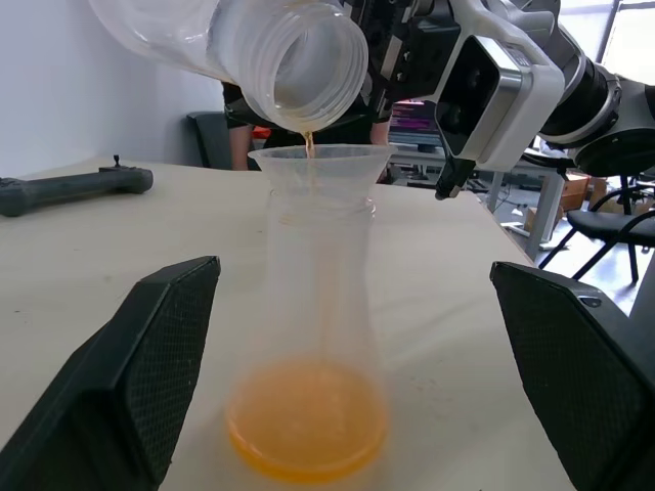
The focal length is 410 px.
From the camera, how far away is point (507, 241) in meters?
0.531

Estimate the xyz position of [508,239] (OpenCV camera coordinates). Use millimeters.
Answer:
(240, -13, 536)

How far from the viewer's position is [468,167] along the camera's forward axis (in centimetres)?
18.5

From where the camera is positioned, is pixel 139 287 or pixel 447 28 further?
pixel 447 28

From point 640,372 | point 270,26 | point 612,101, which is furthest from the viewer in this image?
point 612,101

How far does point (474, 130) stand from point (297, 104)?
0.073m

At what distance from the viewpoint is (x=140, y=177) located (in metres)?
0.665

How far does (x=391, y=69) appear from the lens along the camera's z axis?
18.0 cm

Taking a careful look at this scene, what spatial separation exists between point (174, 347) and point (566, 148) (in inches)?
13.39

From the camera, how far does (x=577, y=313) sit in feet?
0.225

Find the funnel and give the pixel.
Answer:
(322, 165)

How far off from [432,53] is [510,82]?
4.3cm

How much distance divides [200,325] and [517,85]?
0.451ft

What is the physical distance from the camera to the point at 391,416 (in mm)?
219

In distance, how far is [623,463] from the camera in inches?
2.40

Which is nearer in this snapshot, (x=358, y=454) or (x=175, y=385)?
(x=175, y=385)

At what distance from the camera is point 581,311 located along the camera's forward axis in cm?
6.8

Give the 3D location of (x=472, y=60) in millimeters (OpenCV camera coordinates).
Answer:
(60, -78, 165)
